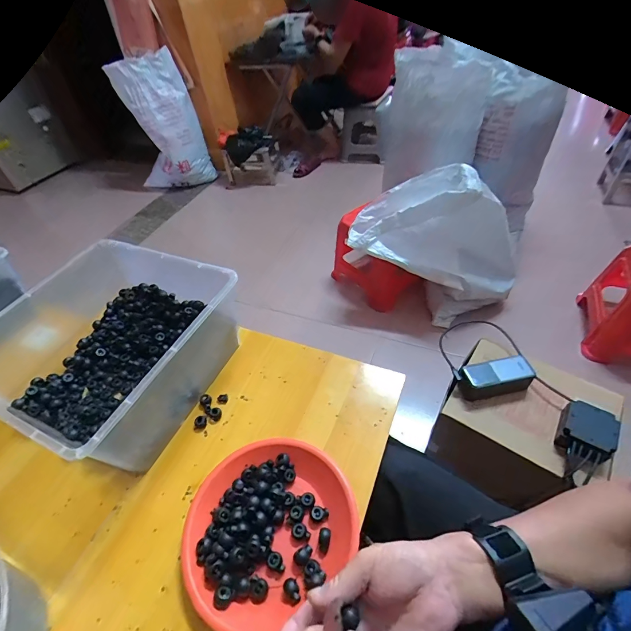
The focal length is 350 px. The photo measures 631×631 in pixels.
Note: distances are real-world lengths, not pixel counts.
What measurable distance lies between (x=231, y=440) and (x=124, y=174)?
71.68 inches

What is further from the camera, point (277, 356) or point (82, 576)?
point (277, 356)

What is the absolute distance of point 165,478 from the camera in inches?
18.47

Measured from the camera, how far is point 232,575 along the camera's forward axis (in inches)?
14.86

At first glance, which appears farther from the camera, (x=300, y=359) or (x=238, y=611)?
(x=300, y=359)

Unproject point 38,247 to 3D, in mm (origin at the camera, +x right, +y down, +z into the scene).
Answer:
(-1764, -435, 2237)

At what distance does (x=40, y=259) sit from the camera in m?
2.295

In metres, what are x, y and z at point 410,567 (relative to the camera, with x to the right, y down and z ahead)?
(0.081, 0.213, 0.298)

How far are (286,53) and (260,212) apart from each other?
0.745 metres

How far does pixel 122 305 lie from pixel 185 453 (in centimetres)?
28.7

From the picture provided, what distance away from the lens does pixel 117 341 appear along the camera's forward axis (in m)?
0.585

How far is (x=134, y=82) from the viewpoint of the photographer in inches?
56.05

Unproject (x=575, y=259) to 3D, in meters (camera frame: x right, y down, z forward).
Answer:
(1.114, -0.242, 1.509)

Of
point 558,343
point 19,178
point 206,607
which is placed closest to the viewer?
point 206,607

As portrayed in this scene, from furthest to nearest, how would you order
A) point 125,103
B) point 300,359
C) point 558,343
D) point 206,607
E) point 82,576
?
1. point 125,103
2. point 558,343
3. point 300,359
4. point 82,576
5. point 206,607

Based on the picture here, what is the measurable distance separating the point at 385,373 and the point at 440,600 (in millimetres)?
291

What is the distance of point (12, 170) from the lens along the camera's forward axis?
1.755 m

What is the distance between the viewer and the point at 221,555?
38.0 cm

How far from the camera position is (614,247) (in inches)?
52.72

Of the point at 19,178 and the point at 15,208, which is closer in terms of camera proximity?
the point at 19,178

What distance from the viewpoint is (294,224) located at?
79.63 inches

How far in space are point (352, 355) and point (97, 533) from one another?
880mm

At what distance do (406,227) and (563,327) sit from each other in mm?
703
